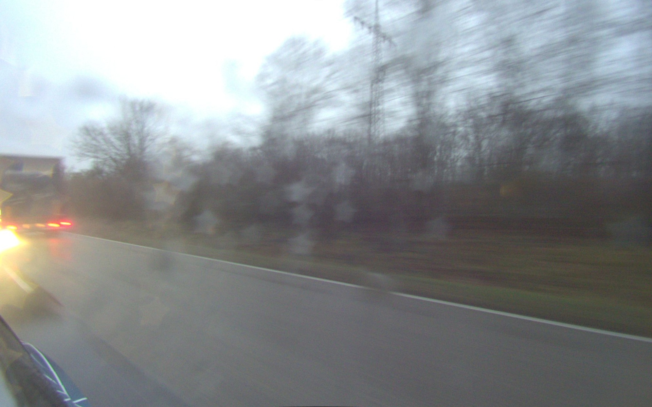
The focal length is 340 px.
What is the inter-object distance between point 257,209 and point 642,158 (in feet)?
41.1

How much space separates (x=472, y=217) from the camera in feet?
30.9

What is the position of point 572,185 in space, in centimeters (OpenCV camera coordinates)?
(557, -38, 749)

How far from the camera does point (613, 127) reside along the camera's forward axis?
7.54m

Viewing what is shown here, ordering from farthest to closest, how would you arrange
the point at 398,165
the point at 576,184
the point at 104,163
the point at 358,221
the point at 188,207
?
the point at 104,163 > the point at 188,207 > the point at 358,221 > the point at 398,165 > the point at 576,184

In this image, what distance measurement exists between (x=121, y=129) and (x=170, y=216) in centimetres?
1298

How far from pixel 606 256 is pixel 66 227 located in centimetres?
2013

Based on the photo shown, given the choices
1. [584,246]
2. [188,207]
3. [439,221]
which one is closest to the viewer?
[584,246]

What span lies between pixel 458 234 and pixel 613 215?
10.3 ft

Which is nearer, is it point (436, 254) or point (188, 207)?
point (436, 254)

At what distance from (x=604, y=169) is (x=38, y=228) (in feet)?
67.6

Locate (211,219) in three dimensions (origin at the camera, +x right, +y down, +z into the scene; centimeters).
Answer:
(-571, 89, 1762)

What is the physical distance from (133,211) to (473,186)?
2264cm

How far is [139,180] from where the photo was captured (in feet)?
79.6

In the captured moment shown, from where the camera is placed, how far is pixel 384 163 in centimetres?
1076

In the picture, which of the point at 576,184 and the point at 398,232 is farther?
the point at 398,232

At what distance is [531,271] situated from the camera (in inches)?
273

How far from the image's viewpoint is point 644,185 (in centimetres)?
687

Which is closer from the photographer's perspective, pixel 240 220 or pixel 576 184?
pixel 576 184

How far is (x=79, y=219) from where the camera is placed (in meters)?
16.4

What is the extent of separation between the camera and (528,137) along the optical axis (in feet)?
27.2

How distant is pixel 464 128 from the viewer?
9170 millimetres

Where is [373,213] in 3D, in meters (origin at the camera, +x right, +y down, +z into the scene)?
(1.80, 0.36, 11.70)
